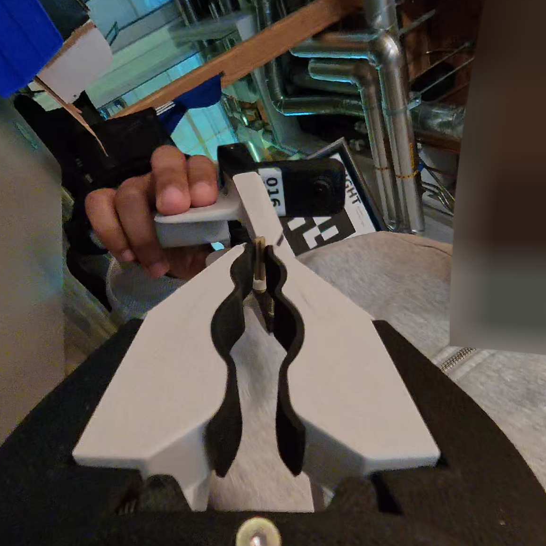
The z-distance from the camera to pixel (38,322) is 21 cm.
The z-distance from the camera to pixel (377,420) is 7 cm.
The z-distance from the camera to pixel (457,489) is 6 cm.
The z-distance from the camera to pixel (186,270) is 26 cm.
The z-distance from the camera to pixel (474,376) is 25 cm.
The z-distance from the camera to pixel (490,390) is 24 cm.
